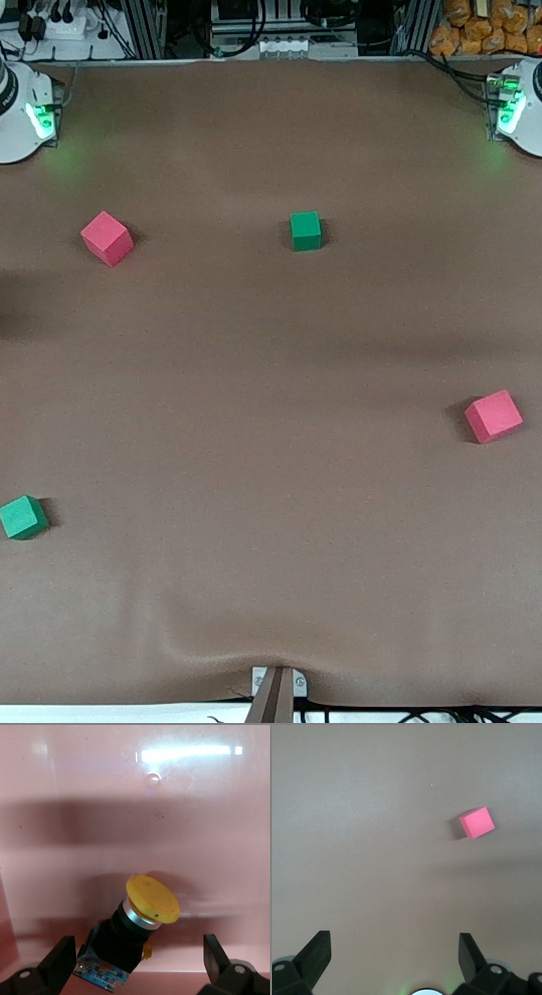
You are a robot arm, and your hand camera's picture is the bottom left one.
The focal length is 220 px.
To be in line with the button @ <133, 930>, the fingertips should slide 0.002 m left.
Aligning the fingers with the button @ <133, 930>, as seen in the wrist camera, takes a vertical move of 0.020 m up.
